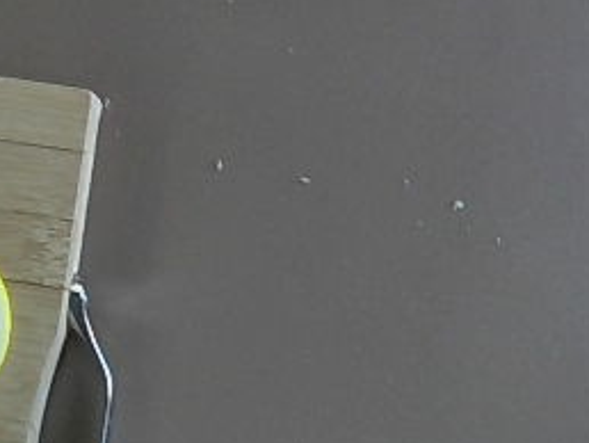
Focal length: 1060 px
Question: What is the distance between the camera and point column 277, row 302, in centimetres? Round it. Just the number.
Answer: 36

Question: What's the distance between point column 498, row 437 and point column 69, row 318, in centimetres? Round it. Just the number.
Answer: 15

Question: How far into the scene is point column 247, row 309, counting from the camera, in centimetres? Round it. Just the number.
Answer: 36

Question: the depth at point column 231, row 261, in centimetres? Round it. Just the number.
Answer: 36

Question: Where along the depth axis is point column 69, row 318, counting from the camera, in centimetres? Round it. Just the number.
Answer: 34

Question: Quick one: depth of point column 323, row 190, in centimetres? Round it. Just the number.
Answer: 36

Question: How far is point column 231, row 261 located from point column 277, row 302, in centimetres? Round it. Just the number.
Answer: 2

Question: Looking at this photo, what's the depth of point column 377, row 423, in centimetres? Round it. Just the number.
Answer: 36

